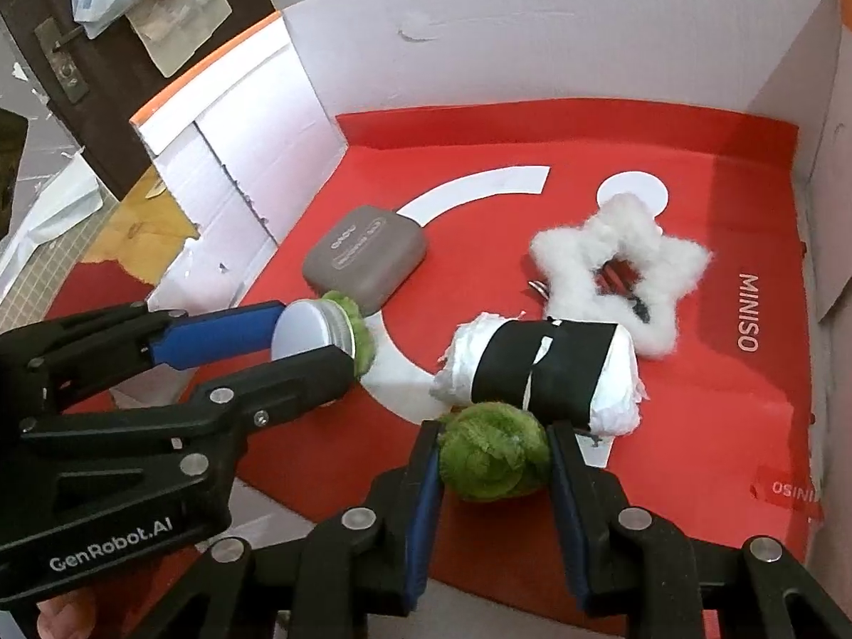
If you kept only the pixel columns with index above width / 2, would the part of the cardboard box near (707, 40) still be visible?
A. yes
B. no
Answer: A. yes
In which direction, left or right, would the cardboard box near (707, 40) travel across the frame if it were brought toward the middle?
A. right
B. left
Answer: B. left
